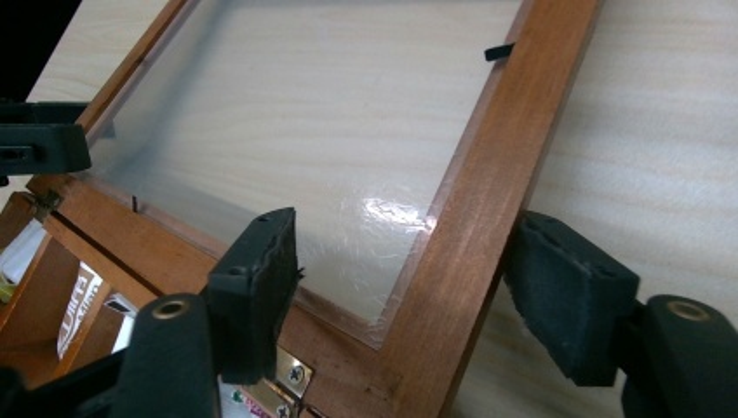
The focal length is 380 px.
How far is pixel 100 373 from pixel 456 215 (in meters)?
0.081

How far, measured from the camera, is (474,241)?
0.094 meters

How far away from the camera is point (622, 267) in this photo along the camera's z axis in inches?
2.61

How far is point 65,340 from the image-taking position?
17.5 cm

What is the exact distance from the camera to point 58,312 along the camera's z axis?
0.600 ft

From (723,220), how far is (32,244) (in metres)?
0.289

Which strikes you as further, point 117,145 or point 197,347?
point 117,145

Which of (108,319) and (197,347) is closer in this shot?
(197,347)

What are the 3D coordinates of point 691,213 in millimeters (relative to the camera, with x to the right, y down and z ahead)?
(94, 1, 109)

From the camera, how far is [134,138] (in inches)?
10.54

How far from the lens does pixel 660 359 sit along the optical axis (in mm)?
54

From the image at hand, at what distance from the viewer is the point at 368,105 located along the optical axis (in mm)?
178

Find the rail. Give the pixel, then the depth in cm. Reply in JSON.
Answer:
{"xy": [474, 209], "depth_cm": 9.8}

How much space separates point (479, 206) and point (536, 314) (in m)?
0.030

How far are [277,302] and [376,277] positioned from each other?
0.072 m

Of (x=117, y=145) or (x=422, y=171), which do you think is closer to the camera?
(x=422, y=171)

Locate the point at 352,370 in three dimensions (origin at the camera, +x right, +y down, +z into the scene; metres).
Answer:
(-0.004, 0.039, 0.091)

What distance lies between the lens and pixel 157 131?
256 millimetres
